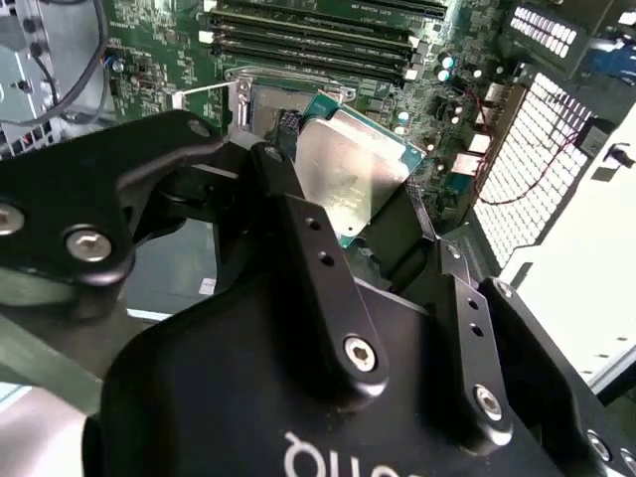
Prompt: What is the distance between the camera and the cpu at pixel (349, 171)?
Response: 149 mm

Prompt: Depth of the point at (485, 283) from the viewer?
Response: 128 mm

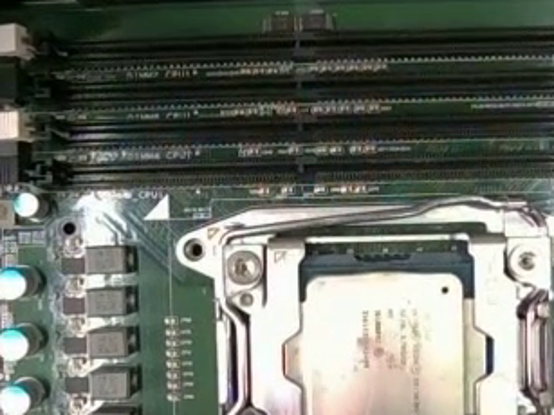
Prompt: What is the distance between the camera and the cpu cover at pixel (262, 397)?
Response: 173 mm

Prompt: Depth of the point at (264, 358) from the viewer?
Response: 174 mm

